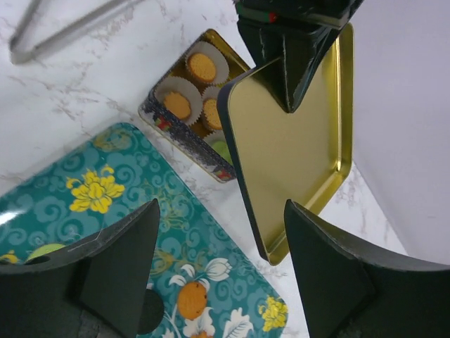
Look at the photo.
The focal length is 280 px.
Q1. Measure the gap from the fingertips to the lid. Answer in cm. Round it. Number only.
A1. 14

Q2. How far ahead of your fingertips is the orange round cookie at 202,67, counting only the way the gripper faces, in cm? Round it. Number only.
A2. 32

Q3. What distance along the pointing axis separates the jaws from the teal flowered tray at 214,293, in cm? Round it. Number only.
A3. 3

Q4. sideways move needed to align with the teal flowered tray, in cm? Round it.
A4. 1 left

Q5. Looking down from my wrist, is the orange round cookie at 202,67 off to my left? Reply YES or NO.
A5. YES

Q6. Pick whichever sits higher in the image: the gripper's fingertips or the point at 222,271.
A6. the gripper's fingertips

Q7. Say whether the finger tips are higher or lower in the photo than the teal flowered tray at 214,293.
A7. higher

